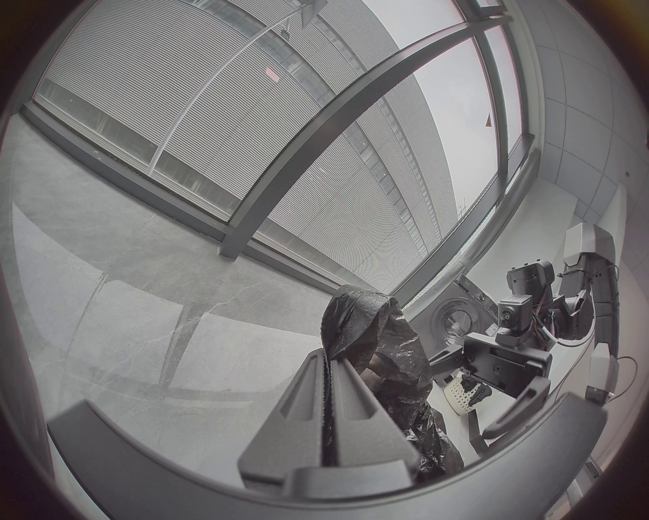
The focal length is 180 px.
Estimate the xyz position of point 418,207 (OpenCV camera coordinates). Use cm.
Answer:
(60.1, -34.3, 99.8)

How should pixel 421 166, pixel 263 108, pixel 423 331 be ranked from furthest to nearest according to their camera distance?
pixel 423 331
pixel 421 166
pixel 263 108

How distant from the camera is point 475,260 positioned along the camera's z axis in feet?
4.186

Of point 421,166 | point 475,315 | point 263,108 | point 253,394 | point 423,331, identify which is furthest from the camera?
point 423,331

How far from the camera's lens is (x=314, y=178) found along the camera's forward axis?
680 mm

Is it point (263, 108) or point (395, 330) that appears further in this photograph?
point (263, 108)

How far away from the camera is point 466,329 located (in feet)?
3.629

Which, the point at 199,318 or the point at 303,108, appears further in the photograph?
the point at 303,108

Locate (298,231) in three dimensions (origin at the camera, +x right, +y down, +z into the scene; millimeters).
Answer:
(-121, -138, 814)

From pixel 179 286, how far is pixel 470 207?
6.164 feet

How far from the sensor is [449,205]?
110.2 cm

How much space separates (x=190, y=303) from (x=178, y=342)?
109 mm

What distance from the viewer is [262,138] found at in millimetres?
520

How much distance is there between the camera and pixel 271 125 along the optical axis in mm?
502

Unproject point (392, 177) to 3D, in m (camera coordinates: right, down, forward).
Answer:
(0.350, -0.425, 0.805)

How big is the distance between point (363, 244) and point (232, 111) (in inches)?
35.71

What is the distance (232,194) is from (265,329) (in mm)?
512

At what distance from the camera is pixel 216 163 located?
0.511m

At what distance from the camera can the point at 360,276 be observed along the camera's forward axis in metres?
1.201

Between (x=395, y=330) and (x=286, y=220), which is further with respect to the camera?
(x=286, y=220)

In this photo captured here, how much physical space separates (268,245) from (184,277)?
0.446 meters

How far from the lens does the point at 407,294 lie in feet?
4.753

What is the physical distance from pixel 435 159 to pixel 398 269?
32.98 inches
